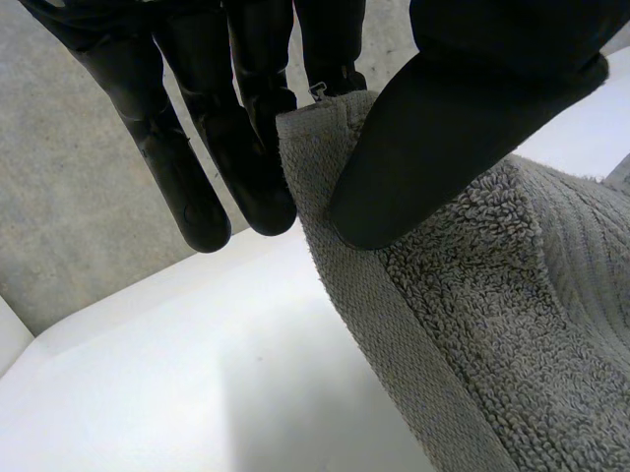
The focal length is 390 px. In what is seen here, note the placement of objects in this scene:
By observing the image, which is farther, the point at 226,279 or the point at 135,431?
the point at 226,279

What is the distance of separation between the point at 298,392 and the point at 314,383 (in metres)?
0.01

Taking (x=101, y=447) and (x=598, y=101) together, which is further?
(x=598, y=101)

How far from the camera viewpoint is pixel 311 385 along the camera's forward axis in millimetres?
244

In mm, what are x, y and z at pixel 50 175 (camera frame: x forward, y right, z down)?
(548, -380, -92)

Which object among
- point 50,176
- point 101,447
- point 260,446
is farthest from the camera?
point 50,176

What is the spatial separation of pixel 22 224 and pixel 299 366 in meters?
0.52

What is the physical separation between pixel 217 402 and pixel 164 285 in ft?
1.04

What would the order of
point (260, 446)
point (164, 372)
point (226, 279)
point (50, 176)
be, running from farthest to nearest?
point (50, 176)
point (226, 279)
point (164, 372)
point (260, 446)

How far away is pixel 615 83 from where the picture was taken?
1.887ft

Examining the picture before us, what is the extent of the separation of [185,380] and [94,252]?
38.2 cm

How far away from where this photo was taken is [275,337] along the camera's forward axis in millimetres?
311

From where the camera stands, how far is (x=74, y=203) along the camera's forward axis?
0.56 m

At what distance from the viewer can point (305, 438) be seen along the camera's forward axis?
0.21 m

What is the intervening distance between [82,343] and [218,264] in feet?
0.62

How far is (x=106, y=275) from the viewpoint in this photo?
602 mm

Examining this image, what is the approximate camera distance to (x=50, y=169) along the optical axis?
547mm

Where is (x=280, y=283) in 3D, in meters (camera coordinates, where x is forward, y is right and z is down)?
(0.398, -0.037, 0.046)

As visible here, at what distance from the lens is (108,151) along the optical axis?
1.843ft

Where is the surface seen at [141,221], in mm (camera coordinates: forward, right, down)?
(598, -271, -27)

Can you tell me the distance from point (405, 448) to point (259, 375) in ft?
0.40

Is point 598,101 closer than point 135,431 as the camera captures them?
No

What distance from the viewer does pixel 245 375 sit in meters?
0.28
